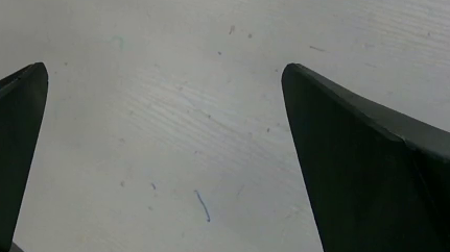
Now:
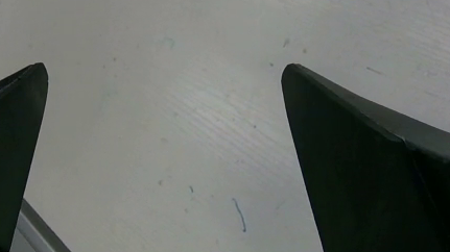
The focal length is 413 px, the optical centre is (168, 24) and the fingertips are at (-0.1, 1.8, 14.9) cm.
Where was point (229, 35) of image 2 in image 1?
[176, 28]
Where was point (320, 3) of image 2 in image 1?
out of view
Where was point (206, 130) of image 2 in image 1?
[162, 125]
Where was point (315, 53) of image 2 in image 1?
[260, 37]
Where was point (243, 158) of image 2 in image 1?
[201, 149]
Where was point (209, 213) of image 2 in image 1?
[173, 208]
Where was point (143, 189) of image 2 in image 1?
[106, 192]
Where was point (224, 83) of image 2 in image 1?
[175, 76]
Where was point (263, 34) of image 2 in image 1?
[209, 24]
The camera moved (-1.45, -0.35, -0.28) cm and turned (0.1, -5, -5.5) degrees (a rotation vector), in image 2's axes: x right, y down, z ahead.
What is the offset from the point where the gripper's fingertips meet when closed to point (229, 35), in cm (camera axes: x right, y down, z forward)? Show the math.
Same point in image 1: (176, 28)
Lens distortion: small
Corrected for the turn = (176, 28) rotated by (-0.1, 5, 5.5) degrees = (212, 31)
Disparity in x = 212 - 229 = -17 px
Pixels from centre = 212 - 168 = 44 px
Depth = (focal length * move right - pixels from centre * move ahead) / disparity = (413 * (-1.45) - 44 * (-0.28)) / (-17) = (-598.85 - (-12.32)) / (-17) = -586.53 / (-17) = 34.5 cm
Right of the camera = (x - centre x) * depth / focal length = (229 - 168) * 34.5 / 413 = 5.1 cm
Down from the camera = (y - centre y) * depth / focal length = (35 - 24) * 34.5 / 413 = 0.9 cm
Offset = (right, down, depth) - fingertips = (5.1, 0.9, 34.5) - (-0.1, 1.8, 14.9) = (5.2, -0.9, 19.6) cm
Would the fingertips close on that exact spot? no
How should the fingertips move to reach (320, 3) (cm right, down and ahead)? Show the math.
Same point in image 1: out of view, so can't triangulate
Depth ~ 30.0 cm
Right of the camera = (x - centre x) * depth / focal length = (320 - 168) * 30.0 / 413 = 11.0 cm
Down from the camera = (y - centre y) * depth / focal length = (3 - 24) * 30.0 / 413 = -1.5 cm
Offset = (right, down, depth) - fingertips = (11.0, -1.5, 30.0) - (-0.1, 1.8, 14.9) = (11.1, -3.3, 15.1) cm
Would the fingertips close on that exact spot? no
